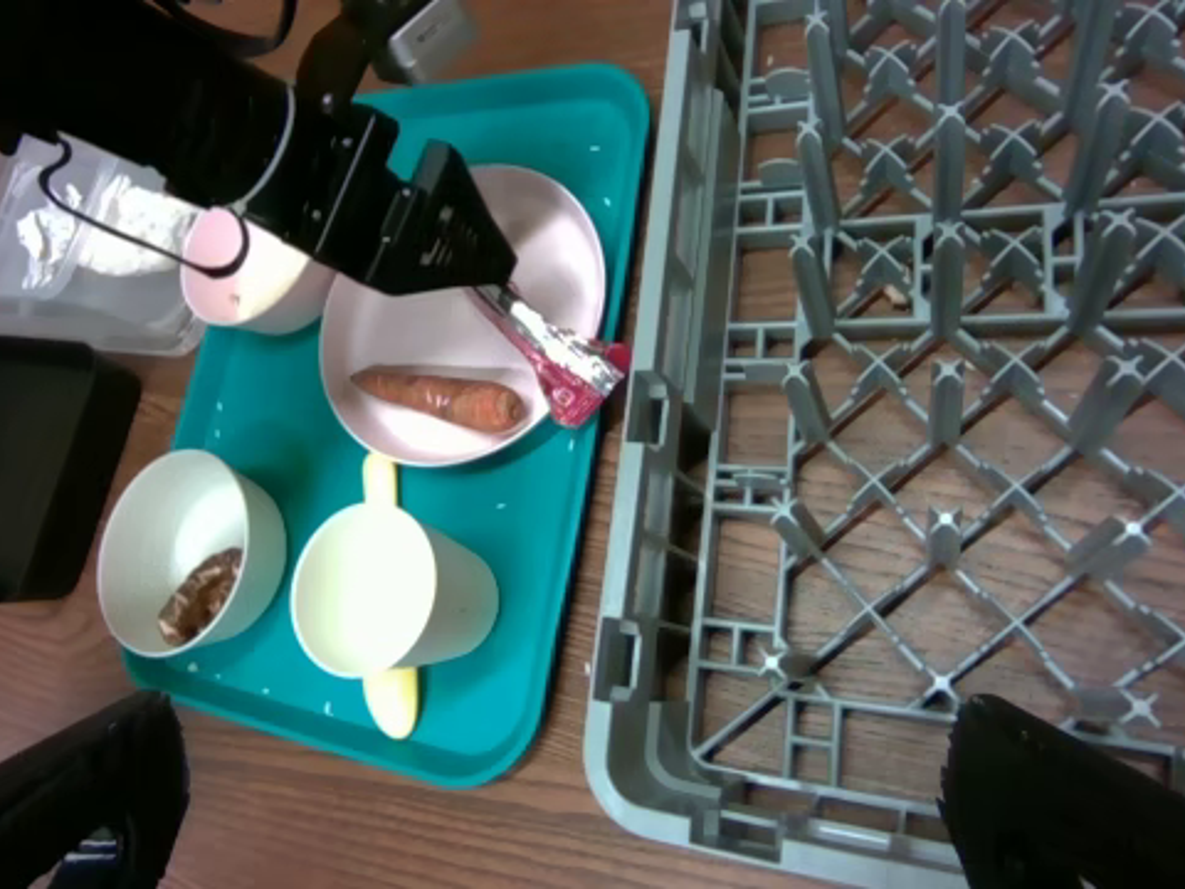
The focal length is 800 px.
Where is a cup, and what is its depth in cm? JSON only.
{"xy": [391, 588], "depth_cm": 36.2}
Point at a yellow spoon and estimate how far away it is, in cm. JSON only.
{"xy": [391, 695], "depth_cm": 41.9}
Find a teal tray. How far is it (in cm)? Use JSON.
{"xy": [556, 122], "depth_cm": 49.2}
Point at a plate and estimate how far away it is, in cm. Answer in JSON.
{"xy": [425, 334], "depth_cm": 48.4}
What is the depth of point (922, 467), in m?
0.351
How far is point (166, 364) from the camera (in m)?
0.582
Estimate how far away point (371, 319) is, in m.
0.500
